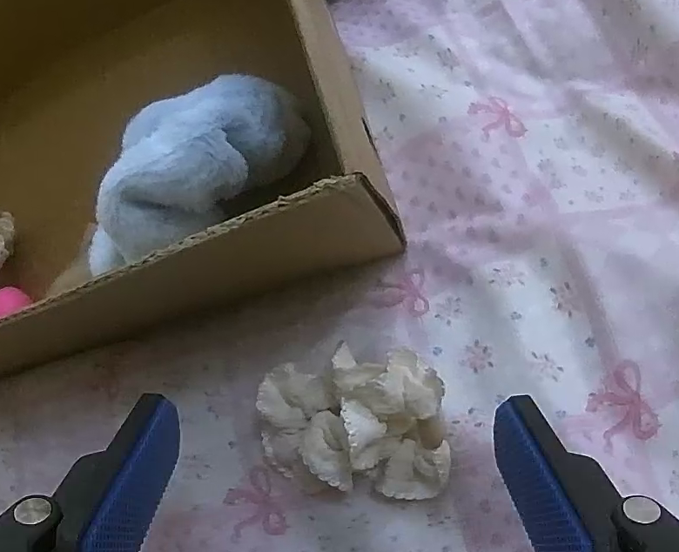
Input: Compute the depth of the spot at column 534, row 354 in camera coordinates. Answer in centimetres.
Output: About 16 cm.
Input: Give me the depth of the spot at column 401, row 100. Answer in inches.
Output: About 9 in.
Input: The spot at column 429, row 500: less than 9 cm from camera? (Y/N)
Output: N.
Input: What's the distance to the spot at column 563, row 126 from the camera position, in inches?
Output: About 8 in.
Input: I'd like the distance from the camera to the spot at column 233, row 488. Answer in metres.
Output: About 0.18 m.
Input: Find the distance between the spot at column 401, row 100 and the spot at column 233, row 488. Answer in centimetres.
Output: About 17 cm.
